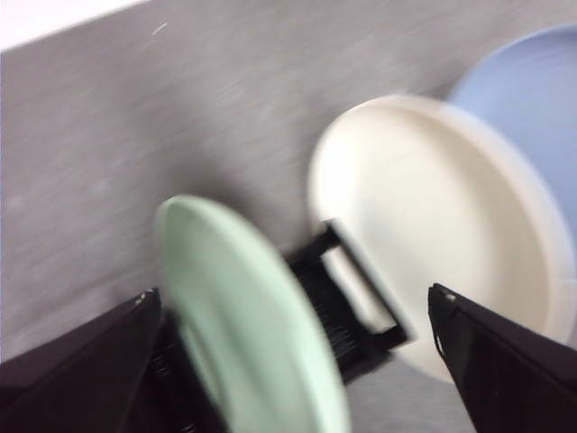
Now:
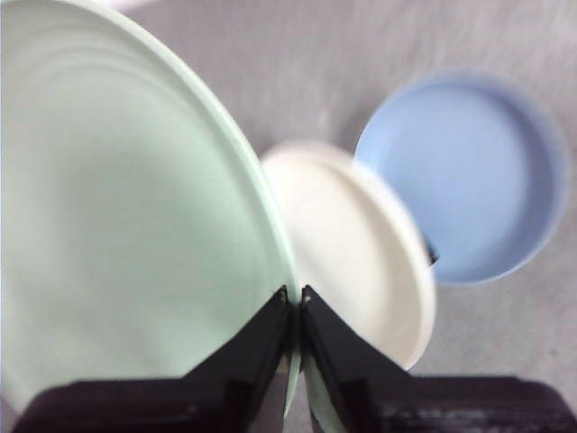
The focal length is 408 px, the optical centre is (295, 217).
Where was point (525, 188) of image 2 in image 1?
out of view
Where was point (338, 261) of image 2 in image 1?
[425, 244]
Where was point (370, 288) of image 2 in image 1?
[467, 277]
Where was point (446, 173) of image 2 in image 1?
[561, 146]
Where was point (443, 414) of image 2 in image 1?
on the gripper
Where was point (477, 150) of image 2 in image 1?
out of view
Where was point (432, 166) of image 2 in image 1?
[542, 138]
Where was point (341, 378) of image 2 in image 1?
on the gripper
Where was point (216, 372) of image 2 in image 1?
on the gripper
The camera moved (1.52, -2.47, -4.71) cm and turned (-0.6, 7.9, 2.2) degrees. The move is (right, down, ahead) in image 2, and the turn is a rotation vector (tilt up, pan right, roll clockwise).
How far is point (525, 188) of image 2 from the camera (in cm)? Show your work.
In image 1: out of view, so can't triangulate
Depth ≈ 36.0 cm
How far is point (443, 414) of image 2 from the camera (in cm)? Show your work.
In image 1: it moves with the camera, so can't triangulate
Depth ≈ 5.2 cm
